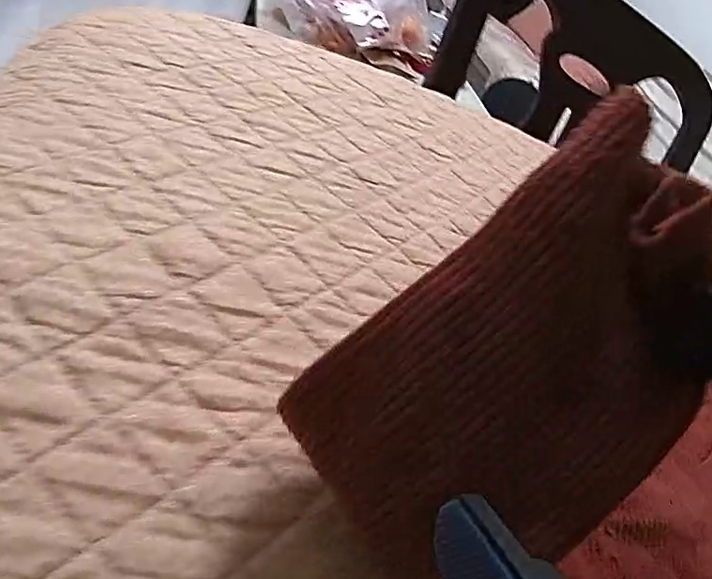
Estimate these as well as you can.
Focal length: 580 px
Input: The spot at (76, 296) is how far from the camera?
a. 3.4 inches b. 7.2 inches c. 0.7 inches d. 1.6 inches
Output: b.
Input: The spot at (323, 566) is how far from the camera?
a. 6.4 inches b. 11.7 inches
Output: a.
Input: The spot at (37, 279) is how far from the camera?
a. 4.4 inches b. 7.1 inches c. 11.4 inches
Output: b.
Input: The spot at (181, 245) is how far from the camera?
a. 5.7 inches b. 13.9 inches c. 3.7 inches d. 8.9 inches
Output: d.
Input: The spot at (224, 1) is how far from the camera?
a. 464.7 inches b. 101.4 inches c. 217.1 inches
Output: b.
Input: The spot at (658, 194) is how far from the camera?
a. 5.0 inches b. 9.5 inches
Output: a.
